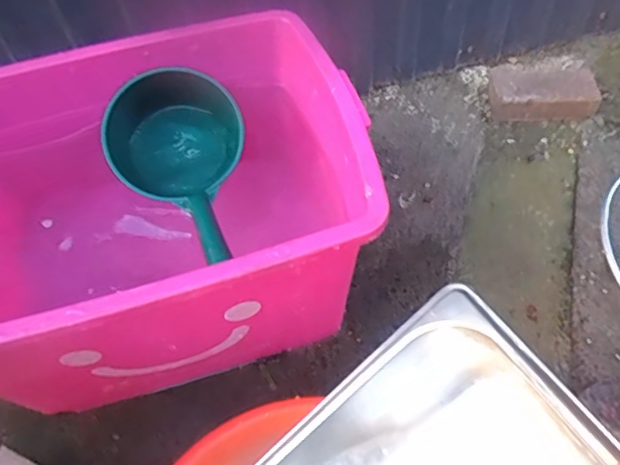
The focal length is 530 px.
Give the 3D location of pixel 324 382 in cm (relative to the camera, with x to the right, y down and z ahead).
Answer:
(2.1, 22.3, 79.2)

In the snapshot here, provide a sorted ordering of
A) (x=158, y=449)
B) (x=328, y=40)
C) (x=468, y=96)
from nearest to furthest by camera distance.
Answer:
1. (x=158, y=449)
2. (x=328, y=40)
3. (x=468, y=96)

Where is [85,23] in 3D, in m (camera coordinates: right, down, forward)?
(-0.389, -0.362, 0.923)

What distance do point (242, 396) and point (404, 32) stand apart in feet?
2.55

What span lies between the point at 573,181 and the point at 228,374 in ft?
2.37

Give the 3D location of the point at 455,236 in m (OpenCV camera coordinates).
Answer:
(0.260, 0.008, 0.949)

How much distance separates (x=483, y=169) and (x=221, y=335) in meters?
0.64

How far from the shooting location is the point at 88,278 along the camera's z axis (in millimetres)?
679

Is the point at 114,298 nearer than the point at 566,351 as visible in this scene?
Yes

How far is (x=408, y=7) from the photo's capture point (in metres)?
1.05

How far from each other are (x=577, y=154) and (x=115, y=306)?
0.92m

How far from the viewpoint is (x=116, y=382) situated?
72.3 cm

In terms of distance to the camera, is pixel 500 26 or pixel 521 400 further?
pixel 500 26

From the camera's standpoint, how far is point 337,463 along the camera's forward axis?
44.3cm

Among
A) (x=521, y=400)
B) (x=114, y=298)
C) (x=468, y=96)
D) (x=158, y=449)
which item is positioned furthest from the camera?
(x=468, y=96)

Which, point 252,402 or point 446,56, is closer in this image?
point 252,402

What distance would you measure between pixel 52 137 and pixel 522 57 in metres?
1.00

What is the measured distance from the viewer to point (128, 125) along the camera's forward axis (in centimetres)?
80.1

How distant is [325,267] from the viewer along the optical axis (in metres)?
0.59

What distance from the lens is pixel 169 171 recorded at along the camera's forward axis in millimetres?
780

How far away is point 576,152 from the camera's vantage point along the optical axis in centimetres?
105.4

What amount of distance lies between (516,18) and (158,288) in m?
0.98

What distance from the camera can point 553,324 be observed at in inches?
32.97
